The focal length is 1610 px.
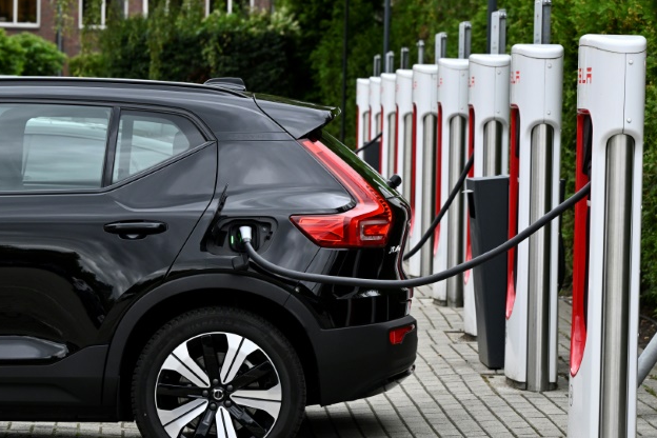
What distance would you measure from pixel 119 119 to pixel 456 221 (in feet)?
19.9

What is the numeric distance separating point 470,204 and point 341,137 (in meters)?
25.9

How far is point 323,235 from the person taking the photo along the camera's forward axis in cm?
678

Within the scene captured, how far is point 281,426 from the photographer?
266 inches

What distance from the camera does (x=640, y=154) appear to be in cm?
669

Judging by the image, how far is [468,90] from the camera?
13.0 m

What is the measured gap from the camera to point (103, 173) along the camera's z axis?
22.6 ft

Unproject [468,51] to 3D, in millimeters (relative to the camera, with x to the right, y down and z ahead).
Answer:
(1148, -1382, 13268)

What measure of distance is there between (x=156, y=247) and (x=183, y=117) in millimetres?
629

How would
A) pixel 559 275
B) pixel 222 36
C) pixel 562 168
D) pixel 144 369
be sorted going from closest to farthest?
pixel 144 369, pixel 559 275, pixel 562 168, pixel 222 36

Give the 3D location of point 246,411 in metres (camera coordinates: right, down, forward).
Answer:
(-0.34, 0.81, 6.78)

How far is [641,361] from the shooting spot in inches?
304

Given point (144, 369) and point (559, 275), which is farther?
point (559, 275)

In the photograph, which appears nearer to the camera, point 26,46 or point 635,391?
point 635,391

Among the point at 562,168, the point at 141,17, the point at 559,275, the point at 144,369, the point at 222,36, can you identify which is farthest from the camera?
the point at 222,36

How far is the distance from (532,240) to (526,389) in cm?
82

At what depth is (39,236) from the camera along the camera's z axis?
22.1 feet

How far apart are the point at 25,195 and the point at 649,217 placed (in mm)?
5221

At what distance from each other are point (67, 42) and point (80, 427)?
55.0 metres

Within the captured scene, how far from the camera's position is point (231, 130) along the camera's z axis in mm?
6967

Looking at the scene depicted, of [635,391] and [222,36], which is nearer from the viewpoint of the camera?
[635,391]

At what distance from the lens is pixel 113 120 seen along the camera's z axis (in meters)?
6.94

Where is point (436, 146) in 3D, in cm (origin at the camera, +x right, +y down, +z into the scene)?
(99, -66, 1478)
